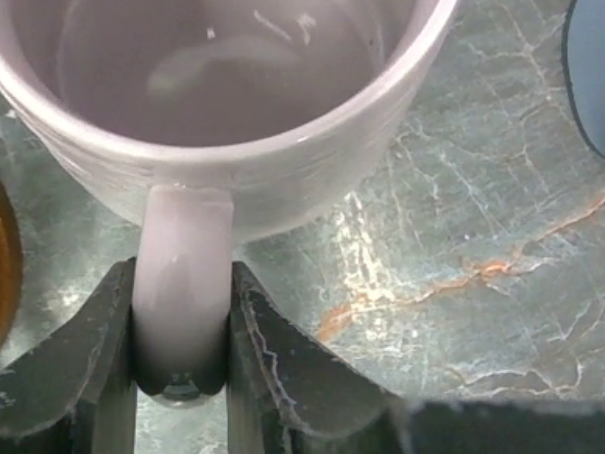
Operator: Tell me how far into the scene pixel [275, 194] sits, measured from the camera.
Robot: Its depth is about 13 cm.
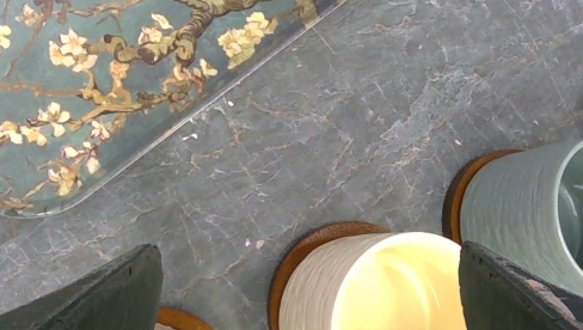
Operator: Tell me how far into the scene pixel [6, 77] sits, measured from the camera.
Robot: Its depth is about 30 cm.
